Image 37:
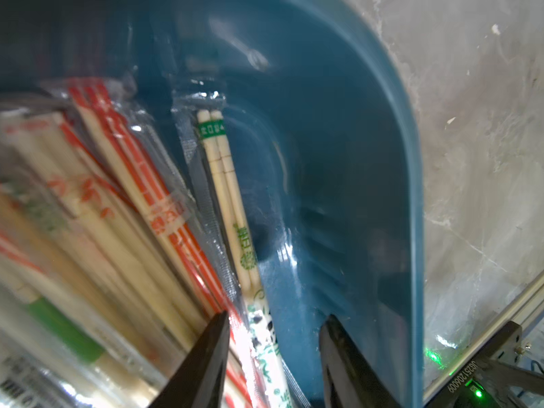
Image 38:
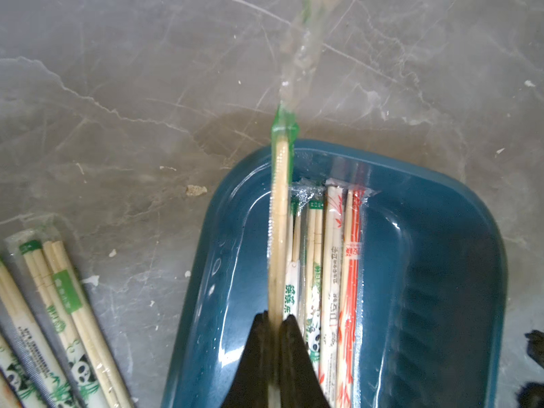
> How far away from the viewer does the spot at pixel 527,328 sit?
7.8 inches
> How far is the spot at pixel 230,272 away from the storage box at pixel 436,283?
5.6 inches
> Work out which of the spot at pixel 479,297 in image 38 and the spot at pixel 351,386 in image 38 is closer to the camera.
the spot at pixel 479,297 in image 38
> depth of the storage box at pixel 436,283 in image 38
6.2 inches
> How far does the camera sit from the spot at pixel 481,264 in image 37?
8.7 inches
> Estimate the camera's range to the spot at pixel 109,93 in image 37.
2.8 inches
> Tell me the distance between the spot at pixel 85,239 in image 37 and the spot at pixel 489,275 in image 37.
12.9 inches
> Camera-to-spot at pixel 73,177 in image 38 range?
6.2 inches
